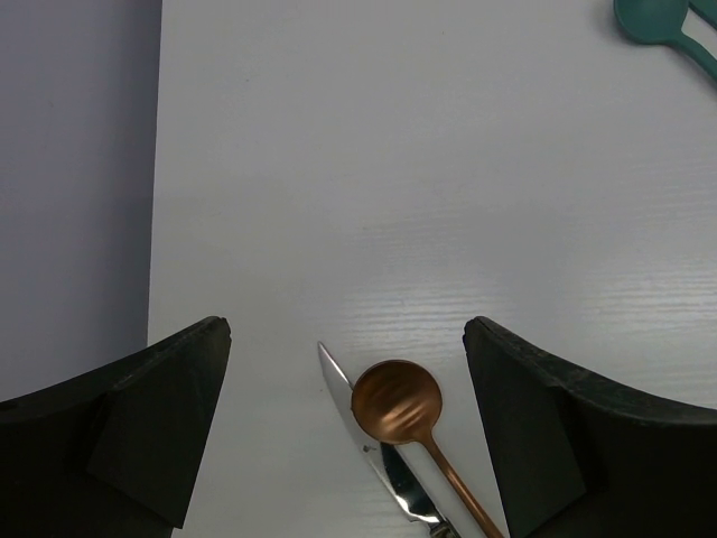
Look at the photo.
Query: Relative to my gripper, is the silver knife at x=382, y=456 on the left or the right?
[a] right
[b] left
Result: a
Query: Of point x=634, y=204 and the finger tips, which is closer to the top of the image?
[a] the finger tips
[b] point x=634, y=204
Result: b
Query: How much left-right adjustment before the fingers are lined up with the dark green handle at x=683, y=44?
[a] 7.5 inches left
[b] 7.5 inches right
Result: b
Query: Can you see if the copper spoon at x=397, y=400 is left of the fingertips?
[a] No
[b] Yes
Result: a
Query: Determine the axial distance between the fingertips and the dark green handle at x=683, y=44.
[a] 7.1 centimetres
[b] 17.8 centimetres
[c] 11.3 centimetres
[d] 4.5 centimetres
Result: b
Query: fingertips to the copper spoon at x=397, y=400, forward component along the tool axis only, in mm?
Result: 13 millimetres
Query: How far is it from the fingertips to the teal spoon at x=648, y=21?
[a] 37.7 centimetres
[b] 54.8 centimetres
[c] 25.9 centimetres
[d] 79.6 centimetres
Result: c
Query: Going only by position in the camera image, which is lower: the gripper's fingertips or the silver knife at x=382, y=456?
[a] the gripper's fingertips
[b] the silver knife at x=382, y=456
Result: b
